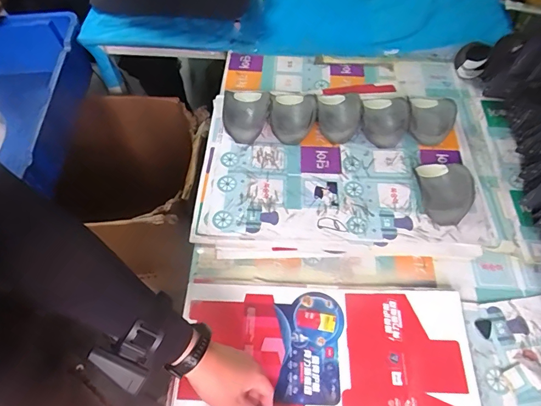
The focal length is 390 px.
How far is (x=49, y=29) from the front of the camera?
3.783 feet

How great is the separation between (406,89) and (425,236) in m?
0.468

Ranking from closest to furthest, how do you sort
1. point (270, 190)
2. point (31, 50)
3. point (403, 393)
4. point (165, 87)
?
point (403, 393), point (270, 190), point (31, 50), point (165, 87)

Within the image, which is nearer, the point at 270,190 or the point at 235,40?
the point at 270,190

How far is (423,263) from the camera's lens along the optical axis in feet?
2.444

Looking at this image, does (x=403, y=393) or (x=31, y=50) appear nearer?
(x=403, y=393)

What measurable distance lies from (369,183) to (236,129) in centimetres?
31.9

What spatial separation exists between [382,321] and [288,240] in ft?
0.728

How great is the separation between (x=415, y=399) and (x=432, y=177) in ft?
1.489

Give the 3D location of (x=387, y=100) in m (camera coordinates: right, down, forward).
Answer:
(0.285, -0.250, 0.956)

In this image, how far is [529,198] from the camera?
2.557 feet

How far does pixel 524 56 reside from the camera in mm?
891

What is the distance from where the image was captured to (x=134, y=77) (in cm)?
160.6

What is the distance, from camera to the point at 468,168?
84.2 cm

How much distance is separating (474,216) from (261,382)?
554 mm

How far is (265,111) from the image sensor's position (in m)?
0.916

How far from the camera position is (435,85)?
105.1 centimetres

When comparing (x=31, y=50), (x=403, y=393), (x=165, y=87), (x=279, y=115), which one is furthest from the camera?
(x=165, y=87)

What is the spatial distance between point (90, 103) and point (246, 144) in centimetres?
89.7

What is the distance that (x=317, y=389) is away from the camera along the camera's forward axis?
61.4 cm

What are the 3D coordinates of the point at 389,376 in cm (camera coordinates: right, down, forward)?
(19.0, 27.7, 62.6)

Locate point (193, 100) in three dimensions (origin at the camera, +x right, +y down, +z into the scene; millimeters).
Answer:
(-399, -536, 2047)

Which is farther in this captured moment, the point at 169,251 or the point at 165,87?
the point at 165,87
